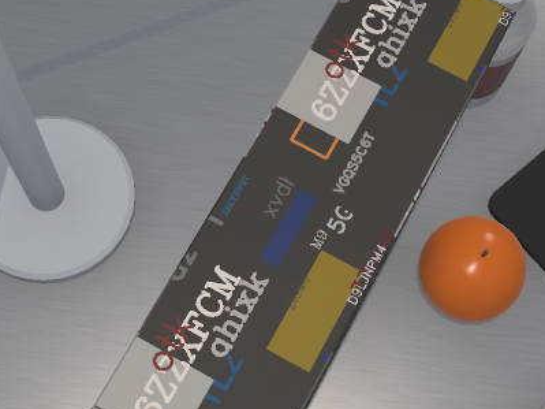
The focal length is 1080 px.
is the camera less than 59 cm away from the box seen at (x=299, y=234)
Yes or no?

Yes

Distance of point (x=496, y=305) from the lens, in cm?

60.4 cm

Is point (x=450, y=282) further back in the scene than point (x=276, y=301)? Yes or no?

Yes

